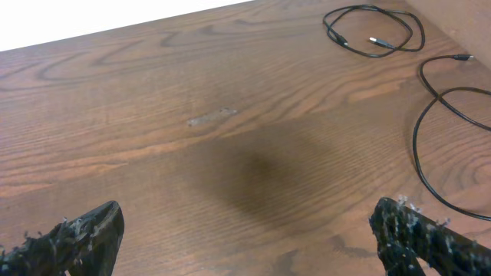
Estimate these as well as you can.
> In which direction and by how much should the end effector translate sideways to align with the pale scuff near x=212, y=116? [millimeters]
52 millimetres left
> In this picture, how far from the camera is the pale scuff near x=212, y=116? [millimeters]
408 millimetres
